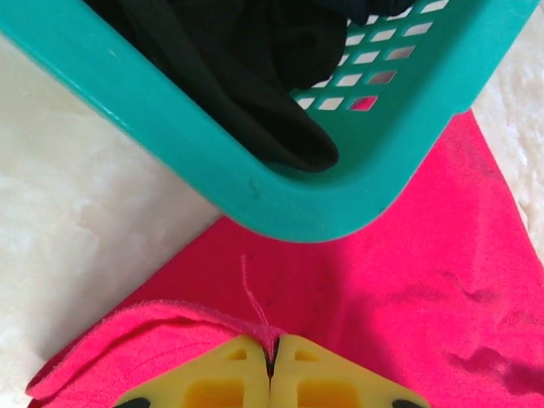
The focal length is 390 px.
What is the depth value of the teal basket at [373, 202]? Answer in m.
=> Its depth is about 0.097 m.
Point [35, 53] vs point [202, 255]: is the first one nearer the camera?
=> Yes
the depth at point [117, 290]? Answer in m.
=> I'd say 0.173 m.
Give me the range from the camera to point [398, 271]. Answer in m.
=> It's roughly 0.238 m from the lens.
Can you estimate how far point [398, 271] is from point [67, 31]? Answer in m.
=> Around 0.217 m, point to point.
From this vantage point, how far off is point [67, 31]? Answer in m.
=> Close to 0.067 m.
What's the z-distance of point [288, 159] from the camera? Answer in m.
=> I'd say 0.088 m.
